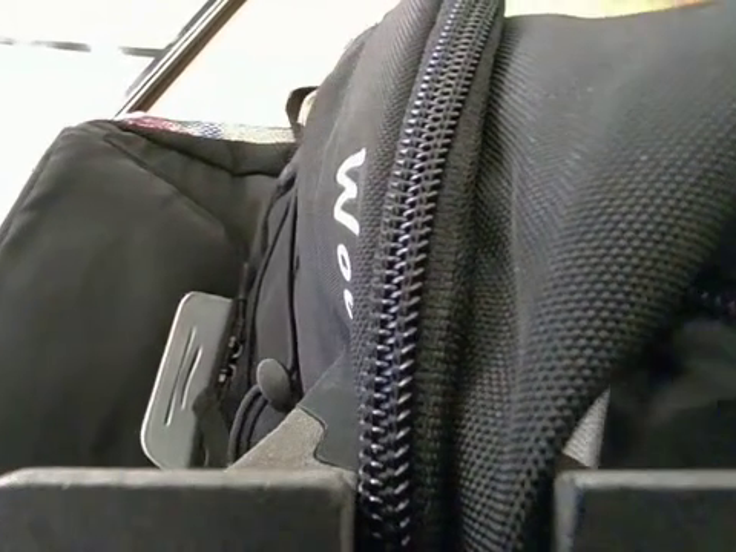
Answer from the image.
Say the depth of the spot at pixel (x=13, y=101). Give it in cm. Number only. 240.2
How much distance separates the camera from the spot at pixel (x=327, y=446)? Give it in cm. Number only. 6.1
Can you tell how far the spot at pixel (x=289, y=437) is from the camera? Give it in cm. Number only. 6.3
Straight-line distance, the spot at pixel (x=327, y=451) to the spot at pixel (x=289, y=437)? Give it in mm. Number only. 6
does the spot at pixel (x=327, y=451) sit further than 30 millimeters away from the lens Yes.
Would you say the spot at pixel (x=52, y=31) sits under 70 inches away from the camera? No.
